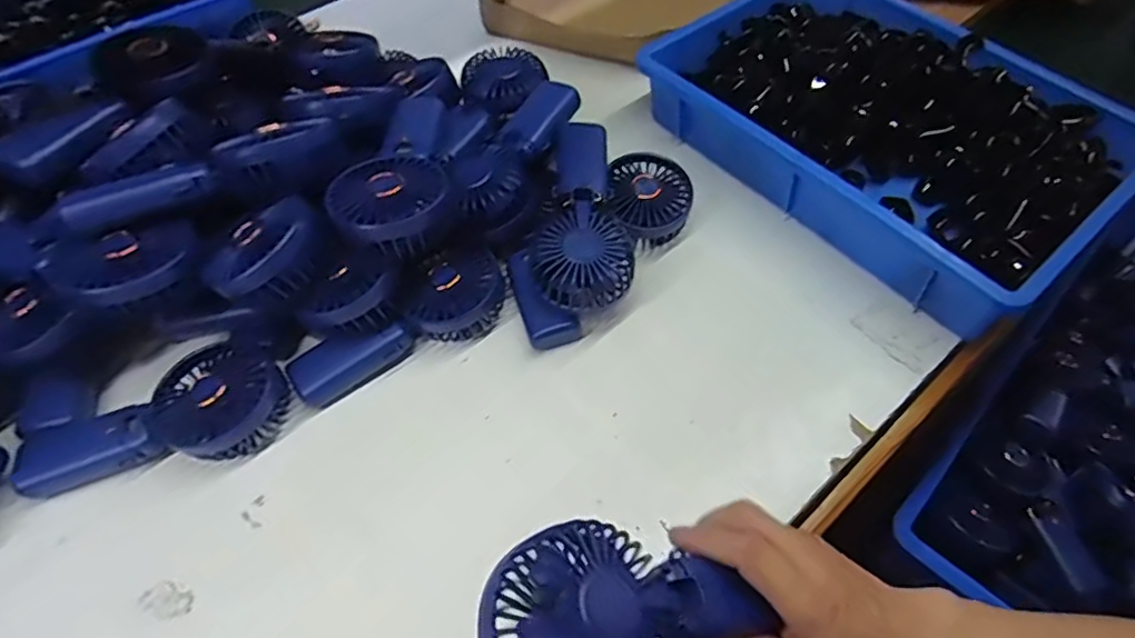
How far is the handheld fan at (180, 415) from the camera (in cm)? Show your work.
Edges: (26, 497), (283, 372)
Actual size ≈ 21.0 cm
Size in the image = √((283 − 26)² + (497 − 372)²) = 286 px
Focal length ≈ 660 px
Depth = focal length × actual size ÷ size in the image = 660 × 21.0 ÷ 286 = 48.5 cm
